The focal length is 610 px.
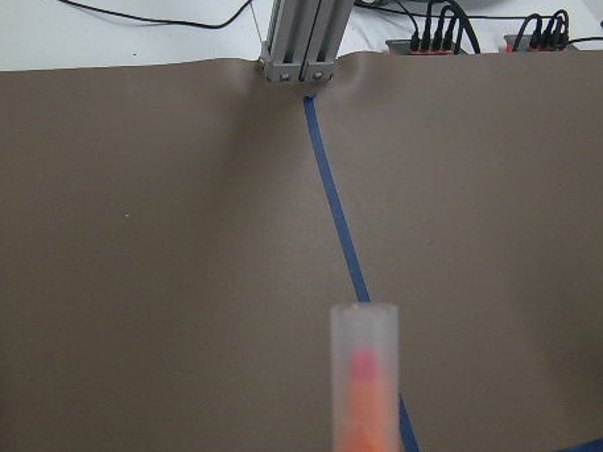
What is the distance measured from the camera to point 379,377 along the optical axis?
14.1cm

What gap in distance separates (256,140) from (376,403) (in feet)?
1.386

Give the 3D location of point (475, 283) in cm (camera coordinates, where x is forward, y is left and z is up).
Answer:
(51.4, -14.7, -4.9)

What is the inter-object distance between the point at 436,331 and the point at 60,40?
1.713 ft

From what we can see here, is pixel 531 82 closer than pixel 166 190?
No

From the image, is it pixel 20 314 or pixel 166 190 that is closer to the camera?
pixel 20 314

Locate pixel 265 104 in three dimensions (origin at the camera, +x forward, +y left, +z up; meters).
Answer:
(0.562, 0.033, 0.112)

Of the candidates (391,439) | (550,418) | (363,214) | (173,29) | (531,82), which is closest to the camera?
(391,439)

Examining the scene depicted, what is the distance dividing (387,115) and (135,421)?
0.350 metres

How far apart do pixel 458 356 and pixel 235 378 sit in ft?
0.572

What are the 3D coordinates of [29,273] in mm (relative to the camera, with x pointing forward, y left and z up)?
(450, 196, -34)

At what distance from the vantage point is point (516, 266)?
530 mm

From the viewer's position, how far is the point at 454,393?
1.524 ft

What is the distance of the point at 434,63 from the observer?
633 millimetres

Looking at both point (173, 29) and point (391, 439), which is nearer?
point (391, 439)

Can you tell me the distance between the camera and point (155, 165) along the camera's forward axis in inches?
20.16

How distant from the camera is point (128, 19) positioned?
0.728 m

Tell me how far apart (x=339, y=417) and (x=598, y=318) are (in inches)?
17.78

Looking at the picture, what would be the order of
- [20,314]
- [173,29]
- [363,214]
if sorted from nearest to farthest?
[20,314] → [363,214] → [173,29]

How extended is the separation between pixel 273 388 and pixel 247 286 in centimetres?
8.0

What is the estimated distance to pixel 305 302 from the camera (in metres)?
0.478

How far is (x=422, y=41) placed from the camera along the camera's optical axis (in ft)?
2.427

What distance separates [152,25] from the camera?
0.730 metres
